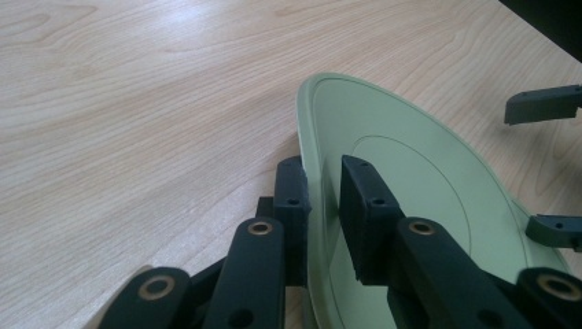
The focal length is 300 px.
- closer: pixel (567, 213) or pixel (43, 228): Pixel (43, 228)
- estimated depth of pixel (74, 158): 0.137 m
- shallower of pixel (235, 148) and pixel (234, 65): Pixel (235, 148)
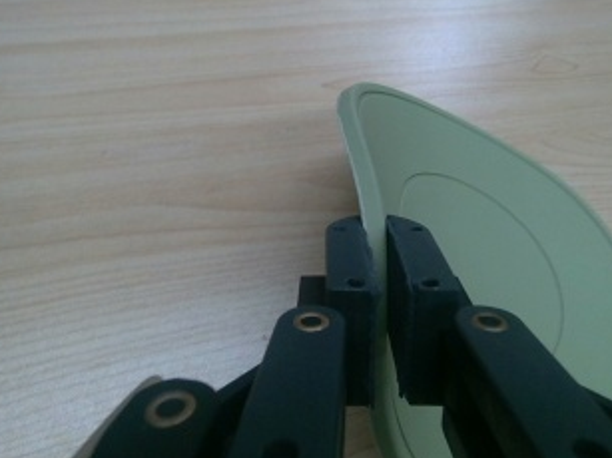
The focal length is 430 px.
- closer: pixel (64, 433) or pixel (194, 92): Pixel (64, 433)
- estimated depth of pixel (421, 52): 0.239 m
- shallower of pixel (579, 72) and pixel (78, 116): Pixel (78, 116)
